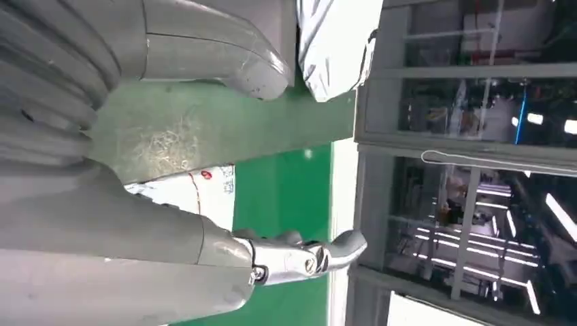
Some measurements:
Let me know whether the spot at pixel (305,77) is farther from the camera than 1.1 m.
no
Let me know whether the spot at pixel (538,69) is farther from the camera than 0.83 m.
yes
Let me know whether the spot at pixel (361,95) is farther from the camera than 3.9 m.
no
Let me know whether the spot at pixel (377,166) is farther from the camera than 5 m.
no
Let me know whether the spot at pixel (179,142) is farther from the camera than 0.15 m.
yes
